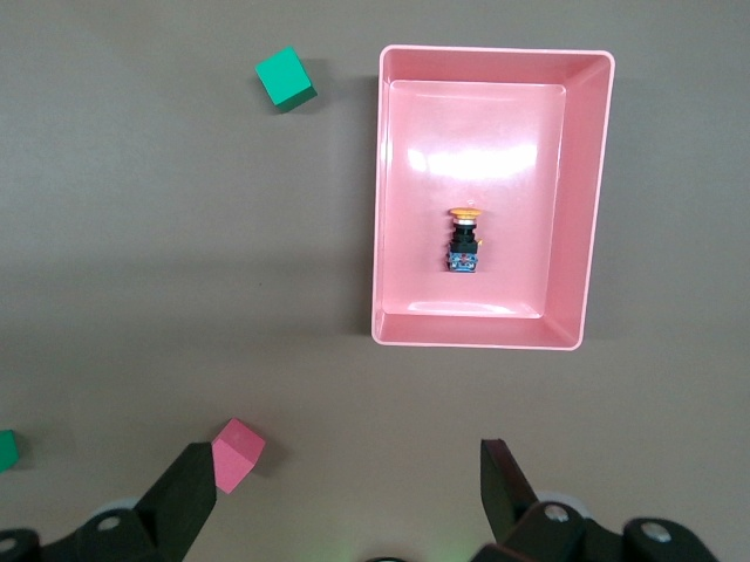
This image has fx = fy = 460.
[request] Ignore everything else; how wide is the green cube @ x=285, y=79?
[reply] approximately 0.049 m
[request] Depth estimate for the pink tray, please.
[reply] approximately 0.567 m
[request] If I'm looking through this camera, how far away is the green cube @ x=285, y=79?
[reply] approximately 0.514 m
